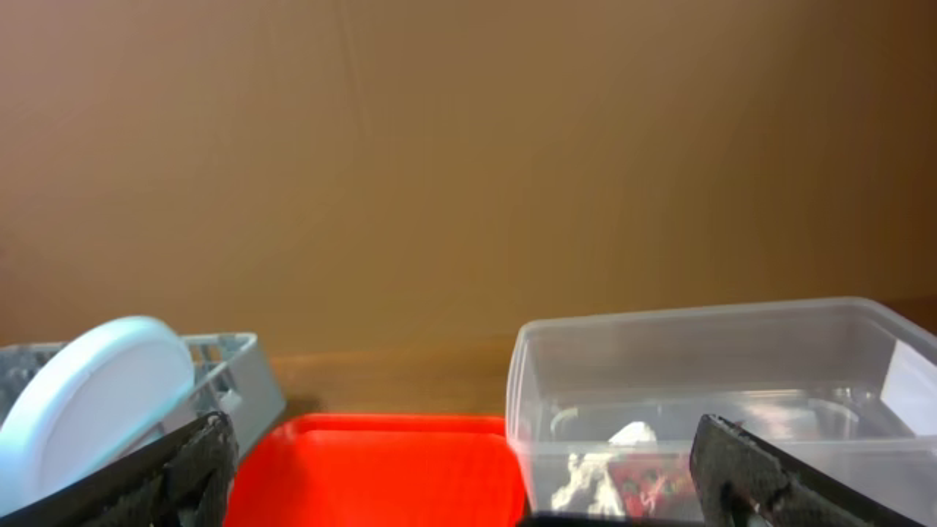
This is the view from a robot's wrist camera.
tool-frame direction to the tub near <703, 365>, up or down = Down.
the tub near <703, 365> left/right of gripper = Right.
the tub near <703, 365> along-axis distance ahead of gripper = 30.8 cm.
